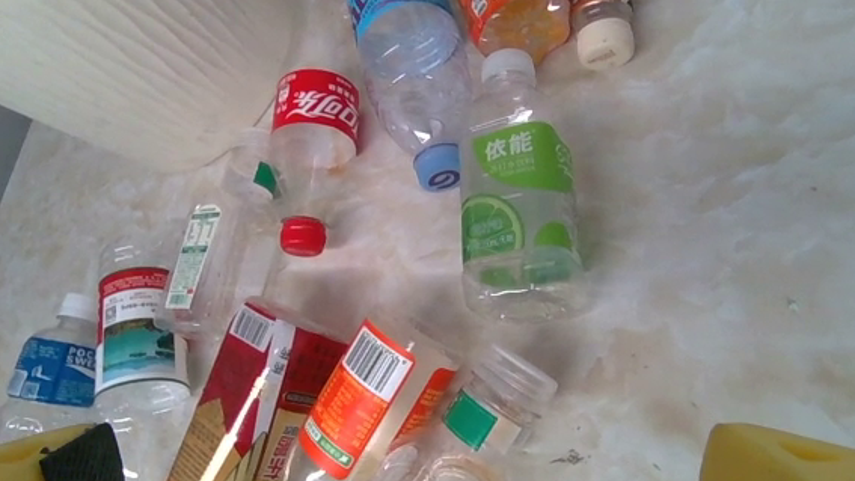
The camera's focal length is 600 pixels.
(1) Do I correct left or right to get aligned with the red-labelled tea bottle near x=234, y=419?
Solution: left
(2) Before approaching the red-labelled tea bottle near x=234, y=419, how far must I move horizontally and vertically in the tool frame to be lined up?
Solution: left by 9.7 cm; down by 16.7 cm
